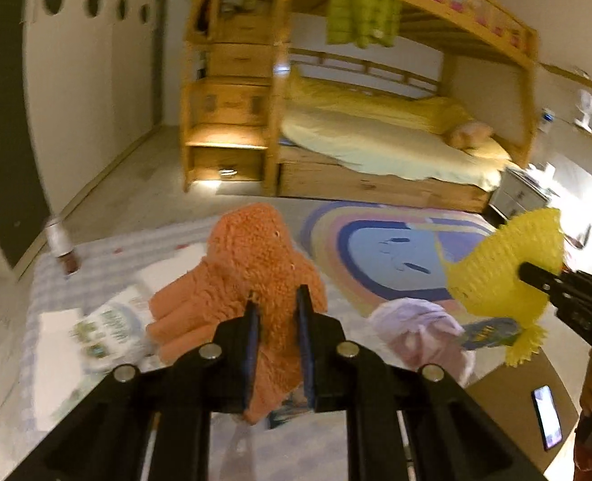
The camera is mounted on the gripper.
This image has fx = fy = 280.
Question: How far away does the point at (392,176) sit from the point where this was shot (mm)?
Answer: about 1442 mm

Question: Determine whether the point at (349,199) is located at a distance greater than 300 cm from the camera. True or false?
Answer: false

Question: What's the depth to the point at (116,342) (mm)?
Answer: about 232 mm

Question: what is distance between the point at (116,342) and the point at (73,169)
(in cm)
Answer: about 135.5 cm

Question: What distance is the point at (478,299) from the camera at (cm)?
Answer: about 22.5 cm

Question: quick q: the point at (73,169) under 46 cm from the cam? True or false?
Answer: false

